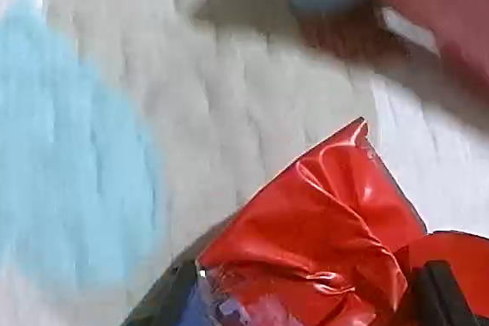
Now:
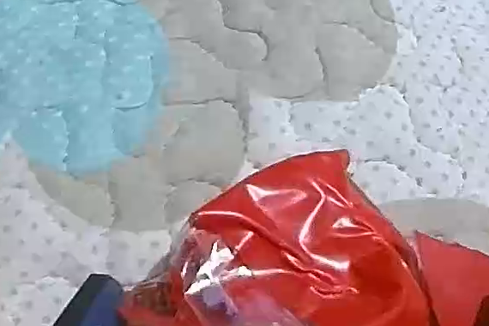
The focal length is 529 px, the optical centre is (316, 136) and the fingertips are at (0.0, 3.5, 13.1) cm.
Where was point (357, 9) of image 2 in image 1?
[338, 90]
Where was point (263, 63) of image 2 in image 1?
[259, 159]
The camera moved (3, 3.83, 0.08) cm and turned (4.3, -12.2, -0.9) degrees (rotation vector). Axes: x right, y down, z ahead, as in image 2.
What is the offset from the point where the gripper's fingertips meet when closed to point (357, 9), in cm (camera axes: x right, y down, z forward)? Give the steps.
Same point in image 1: (338, 90)
Lens distortion: small
With the camera's turn undone = (338, 90) rotated by (-4.3, 12.2, 0.9) degrees = (454, 130)
Disparity in y = 130 − 9 = 121 px
Pixels from centre = 130 − 136 = -6 px
Depth = (focal length × move down − pixels from centre × move ahead) / disparity = (529 × 3.83 − (-6) × 0.08) / 121 = (2026.07 − (-0.48)) / 121 = 2026.55 / 121 = 16.7 cm
Right of the camera = (x − centre x) × depth / focal length = (357 − 316) × 16.7 / 529 = 1.3 cm
Down from the camera = (y − centre y) × depth / focal length = (9 − 136) × 16.7 / 529 = -4.0 cm
Offset = (right, down, depth) − fingertips = (1.3, -4.0, 16.7) − (0.0, 3.5, 13.1) = (1.3, -7.5, 3.6) cm
Would the fingertips close on that exact spot? no
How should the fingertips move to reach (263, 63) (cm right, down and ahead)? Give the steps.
Same point in image 1: (259, 159)
Lens distortion: small
With the camera's turn undone = (259, 159) rotated by (-4.3, 12.2, 0.9) degrees = (371, 199)
Disparity in y = 199 − 63 = 136 px
Pixels from centre = 199 − 136 = 63 px
Depth = (focal length × move down − pixels from centre × move ahead) / disparity = (529 × 3.83 − 63 × 0.08) / 136 = (2026.07 − 5.04) / 136 = 2021.03 / 136 = 14.9 cm
Right of the camera = (x − centre x) × depth / focal length = (263 − 316) × 14.9 / 529 = -1.5 cm
Down from the camera = (y − centre y) × depth / focal length = (63 − 136) × 14.9 / 529 = -2.1 cm
Offset = (right, down, depth) − fingertips = (-1.5, -2.1, 14.9) − (0.0, 3.5, 13.1) = (-1.5, -5.6, 1.8) cm
Would the fingertips close on that exact spot? no
